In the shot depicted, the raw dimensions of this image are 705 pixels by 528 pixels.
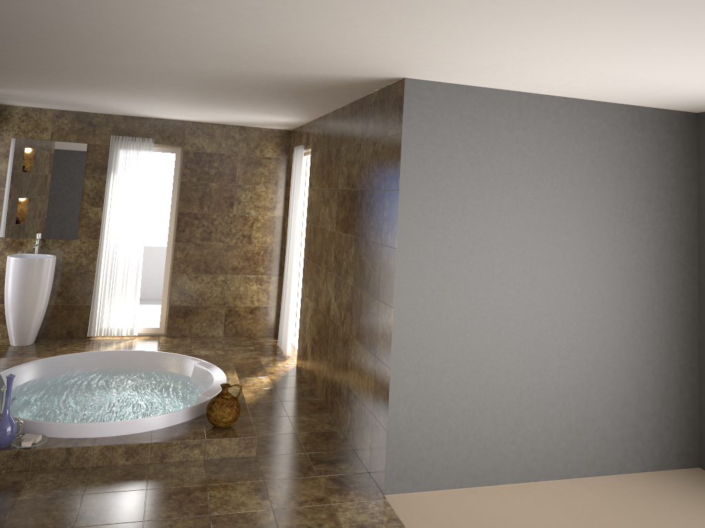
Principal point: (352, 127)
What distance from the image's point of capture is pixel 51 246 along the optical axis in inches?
257

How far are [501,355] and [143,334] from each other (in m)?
4.62

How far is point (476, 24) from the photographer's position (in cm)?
256

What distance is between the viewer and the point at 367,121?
4439mm

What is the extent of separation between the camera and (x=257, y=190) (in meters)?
7.23

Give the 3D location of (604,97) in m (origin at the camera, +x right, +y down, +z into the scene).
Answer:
(1.71, -0.20, 4.04)

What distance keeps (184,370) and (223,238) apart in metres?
1.98

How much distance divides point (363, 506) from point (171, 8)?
114 inches

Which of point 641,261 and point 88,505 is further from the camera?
point 641,261

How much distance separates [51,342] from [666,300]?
19.4 ft

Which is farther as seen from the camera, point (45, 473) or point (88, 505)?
point (45, 473)

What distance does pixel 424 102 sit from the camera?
12.5 feet

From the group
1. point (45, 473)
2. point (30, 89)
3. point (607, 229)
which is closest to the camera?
point (45, 473)

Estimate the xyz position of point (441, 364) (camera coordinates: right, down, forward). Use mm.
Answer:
(550, 1466, 3670)

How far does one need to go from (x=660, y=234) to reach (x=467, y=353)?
1.69 m

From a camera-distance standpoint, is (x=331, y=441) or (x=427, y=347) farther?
(x=331, y=441)

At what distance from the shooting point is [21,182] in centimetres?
650

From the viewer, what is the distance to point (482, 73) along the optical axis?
354cm

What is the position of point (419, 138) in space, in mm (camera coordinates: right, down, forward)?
(425, 71, 3768)

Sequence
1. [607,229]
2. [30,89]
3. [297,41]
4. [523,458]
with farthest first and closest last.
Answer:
[30,89] → [607,229] → [523,458] → [297,41]

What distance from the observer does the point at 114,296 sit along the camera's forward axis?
6627 millimetres

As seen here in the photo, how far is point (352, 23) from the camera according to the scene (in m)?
2.66

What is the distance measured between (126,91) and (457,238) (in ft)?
10.1
